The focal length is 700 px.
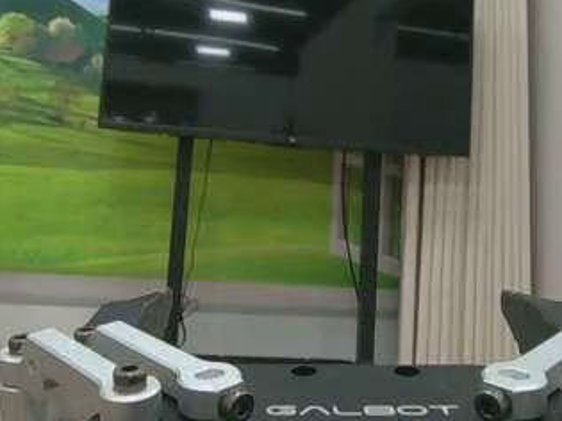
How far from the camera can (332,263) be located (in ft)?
6.683

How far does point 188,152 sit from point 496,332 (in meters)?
0.969

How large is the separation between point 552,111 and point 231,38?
2.985ft

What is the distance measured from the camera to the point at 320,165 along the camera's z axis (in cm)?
203.1

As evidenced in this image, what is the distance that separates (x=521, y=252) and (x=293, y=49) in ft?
2.783

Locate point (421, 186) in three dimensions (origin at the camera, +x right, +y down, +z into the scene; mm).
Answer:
(391, -68, 1934)

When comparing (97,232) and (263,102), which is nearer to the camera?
(263,102)

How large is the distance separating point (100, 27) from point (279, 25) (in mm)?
548

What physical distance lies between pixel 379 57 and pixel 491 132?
406mm

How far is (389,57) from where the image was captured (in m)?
1.824

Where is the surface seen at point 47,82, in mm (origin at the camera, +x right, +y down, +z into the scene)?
(-656, -360, 1959)

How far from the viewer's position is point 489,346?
1928 millimetres

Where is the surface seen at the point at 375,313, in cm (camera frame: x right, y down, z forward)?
(25.8, 27.6, 192.8)

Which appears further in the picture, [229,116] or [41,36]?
[41,36]

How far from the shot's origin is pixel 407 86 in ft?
5.999

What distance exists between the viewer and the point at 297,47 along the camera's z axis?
1788 mm

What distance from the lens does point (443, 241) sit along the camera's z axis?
1925 millimetres

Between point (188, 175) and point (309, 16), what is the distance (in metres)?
0.525

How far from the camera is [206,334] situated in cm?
199.2

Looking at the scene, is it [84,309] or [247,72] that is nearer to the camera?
[247,72]

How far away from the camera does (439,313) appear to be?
191.7cm
